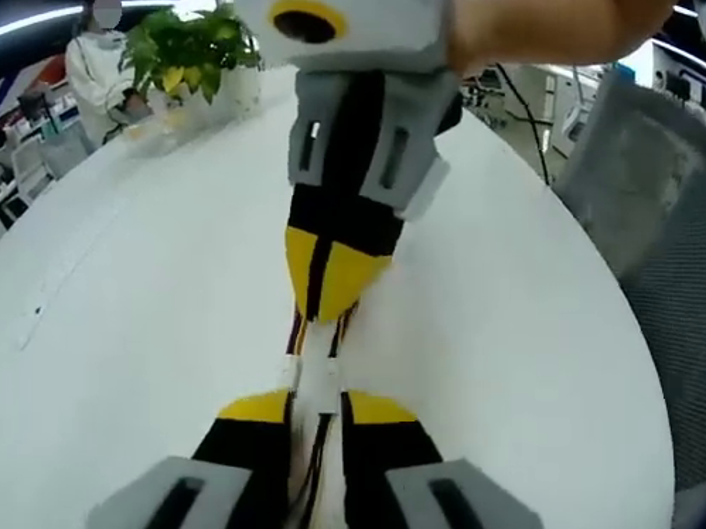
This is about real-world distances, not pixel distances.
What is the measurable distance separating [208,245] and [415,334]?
0.198m

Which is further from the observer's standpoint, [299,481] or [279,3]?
[299,481]

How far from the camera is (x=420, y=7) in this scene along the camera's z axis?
2.67 inches

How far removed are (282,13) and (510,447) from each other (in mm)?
215

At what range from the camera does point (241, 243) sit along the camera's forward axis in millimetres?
253

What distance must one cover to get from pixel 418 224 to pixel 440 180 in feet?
0.446

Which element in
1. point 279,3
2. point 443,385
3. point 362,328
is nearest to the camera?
point 279,3

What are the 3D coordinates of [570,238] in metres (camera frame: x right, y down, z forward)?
(0.210, -0.022, 0.229)

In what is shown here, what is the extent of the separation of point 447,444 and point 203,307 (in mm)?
187

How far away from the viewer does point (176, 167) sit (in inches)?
16.52

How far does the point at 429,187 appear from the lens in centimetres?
12.1

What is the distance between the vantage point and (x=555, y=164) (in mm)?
2081

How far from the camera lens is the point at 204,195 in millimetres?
327

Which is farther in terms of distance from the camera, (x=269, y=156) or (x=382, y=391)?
(x=269, y=156)

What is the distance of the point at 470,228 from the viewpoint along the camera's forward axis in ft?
0.812

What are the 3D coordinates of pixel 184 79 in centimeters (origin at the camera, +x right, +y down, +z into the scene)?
(-32.0, -36.3, 43.3)

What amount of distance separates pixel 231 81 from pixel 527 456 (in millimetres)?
728

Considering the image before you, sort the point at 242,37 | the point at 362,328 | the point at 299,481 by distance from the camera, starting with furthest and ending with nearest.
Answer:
1. the point at 242,37
2. the point at 362,328
3. the point at 299,481

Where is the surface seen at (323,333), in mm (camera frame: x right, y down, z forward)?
(-18, 43, 183)

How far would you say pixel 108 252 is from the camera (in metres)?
0.262

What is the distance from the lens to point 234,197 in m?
0.316

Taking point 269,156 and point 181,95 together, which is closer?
point 269,156
